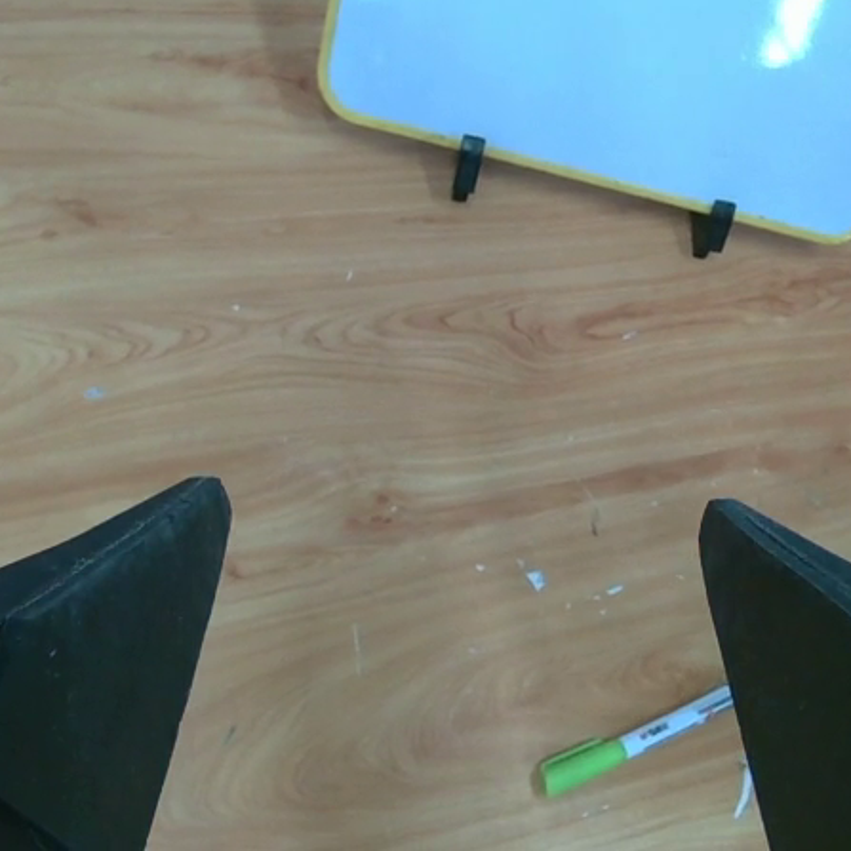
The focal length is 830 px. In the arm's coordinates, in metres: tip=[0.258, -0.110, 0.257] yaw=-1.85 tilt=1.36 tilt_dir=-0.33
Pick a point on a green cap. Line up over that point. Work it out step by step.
Green cap: at (598, 754)
Going straight down, the gripper lands at: (341, 696)
Error right in the image: about 0.116 m
Error up in the image: about -0.021 m
Image right, in the arm's axes = (cos(yaw), sin(yaw)) = (cos(-1.85), sin(-1.85)) = (-0.276, -0.961)
Image up, in the arm's axes = (-sin(yaw), cos(yaw)) = (0.961, -0.276)
Move = error right * image right + error up * image up = 0.116 * (-0.276, -0.961) + (-0.021) * (0.961, -0.276) = (-0.052, -0.106) m
New position = tip + move = (0.258, -0.110) + (-0.052, -0.106) = (0.206, -0.216) m
Length of the move = sqrt((-0.052)^2 + (-0.106)^2) = 0.118 m
Already lined up (within 0.02 m)? 0.118 >= 0.02, so no
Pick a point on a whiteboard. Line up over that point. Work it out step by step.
Whiteboard: at (693, 71)
Going straight down, the gripper lands at: (341, 696)
Error right in the image: about 0.162 m
Error up in the image: about 0.329 m
Image right, in the arm's axes = (cos(yaw), sin(yaw)) = (cos(-1.85), sin(-1.85)) = (-0.276, -0.961)
Image up, in the arm's axes = (-sin(yaw), cos(yaw)) = (0.961, -0.276)
Move = error right * image right + error up * image up = 0.162 * (-0.276, -0.961) + 0.329 * (0.961, -0.276) = (0.271, -0.246) m
New position = tip + move = (0.258, -0.110) + (0.271, -0.246) = (0.529, -0.356) m
Length of the move = sqrt(0.271^2 + (-0.246)^2) = 0.366 m
Already lined up (within 0.02 m)? 0.366 >= 0.02, so no
